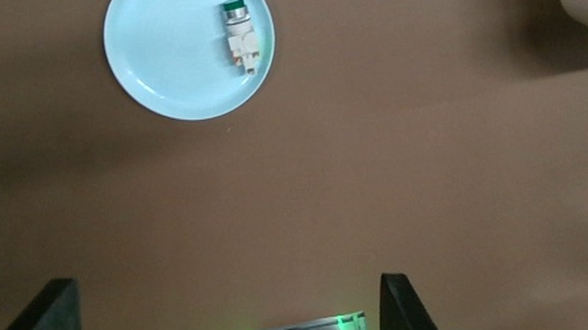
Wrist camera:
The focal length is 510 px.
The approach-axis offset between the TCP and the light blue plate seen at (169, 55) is 16 in.
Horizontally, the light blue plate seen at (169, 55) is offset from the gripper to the left.
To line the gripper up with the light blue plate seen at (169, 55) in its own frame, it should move 4 in to the left and 3 in up.
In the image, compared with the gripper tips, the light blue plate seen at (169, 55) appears higher.
